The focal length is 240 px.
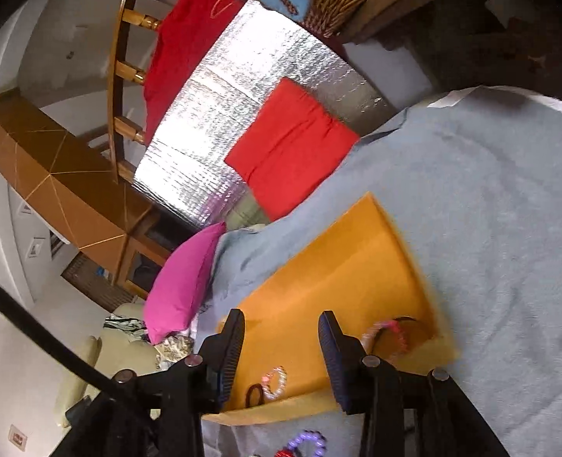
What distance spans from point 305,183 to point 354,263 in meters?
0.44

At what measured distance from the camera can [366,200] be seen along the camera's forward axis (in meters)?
0.28

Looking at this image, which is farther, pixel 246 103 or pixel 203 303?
pixel 246 103

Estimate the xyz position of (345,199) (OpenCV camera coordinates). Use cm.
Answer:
(12.8, -6.0, 46.1)

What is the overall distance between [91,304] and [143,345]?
405.2 centimetres

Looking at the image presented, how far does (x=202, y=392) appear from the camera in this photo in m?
0.06

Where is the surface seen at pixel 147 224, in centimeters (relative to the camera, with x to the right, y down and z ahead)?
(-63.4, -3.4, 100.9)

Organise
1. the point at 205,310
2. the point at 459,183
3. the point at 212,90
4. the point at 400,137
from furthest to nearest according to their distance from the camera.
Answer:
the point at 212,90 > the point at 205,310 > the point at 400,137 > the point at 459,183

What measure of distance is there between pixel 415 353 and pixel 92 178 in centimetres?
137.4

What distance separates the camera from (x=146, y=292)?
111.6 centimetres

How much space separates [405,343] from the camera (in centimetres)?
17.2

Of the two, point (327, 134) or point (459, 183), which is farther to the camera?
point (327, 134)

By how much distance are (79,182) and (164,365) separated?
956 millimetres

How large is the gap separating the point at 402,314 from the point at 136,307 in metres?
1.30

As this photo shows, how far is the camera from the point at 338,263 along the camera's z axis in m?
0.34

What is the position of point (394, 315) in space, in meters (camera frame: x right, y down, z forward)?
(0.114, 0.084, 0.207)

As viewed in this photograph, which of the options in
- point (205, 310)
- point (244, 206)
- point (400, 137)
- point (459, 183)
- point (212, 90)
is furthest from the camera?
point (244, 206)

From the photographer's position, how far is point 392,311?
0.21m

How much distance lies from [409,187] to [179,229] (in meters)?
1.09

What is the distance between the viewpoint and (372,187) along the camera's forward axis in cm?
40.0

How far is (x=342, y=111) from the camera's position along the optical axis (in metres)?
0.80

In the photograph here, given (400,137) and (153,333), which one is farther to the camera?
(153,333)

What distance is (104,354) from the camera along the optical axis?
0.77m
